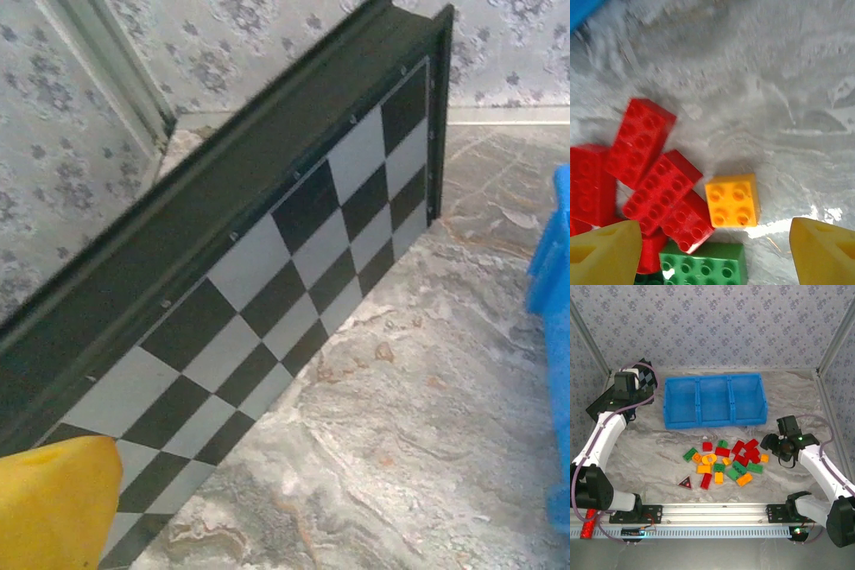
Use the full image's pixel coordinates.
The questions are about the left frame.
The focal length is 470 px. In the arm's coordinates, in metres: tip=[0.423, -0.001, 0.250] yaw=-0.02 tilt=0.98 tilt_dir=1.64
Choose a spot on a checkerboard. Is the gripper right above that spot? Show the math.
Checkerboard: pixel (265, 285)
Going straight down, the gripper lands at: (397, 524)
Offset right in the image ≈ -0.056 m
Offset up in the image ≈ 0.105 m
Image right, in the arm's axes = (cos(yaw), sin(yaw)) = (cos(-0.02), sin(-0.02)) = (1.000, -0.020)
Image up, in the arm's axes = (-sin(yaw), cos(yaw)) = (0.020, 1.000)
Move = offset right × image right + offset up × image up = -0.056 × (1.000, -0.020) + 0.105 × (0.020, 1.000) = (-0.054, 0.106) m
New position = tip + move = (0.423, -0.001) + (-0.054, 0.106) = (0.369, 0.105) m
Length of the move = √((-0.054)² + 0.106²) = 0.119 m
Lined up (within 0.02 m)? 0.119 ≥ 0.02, so no
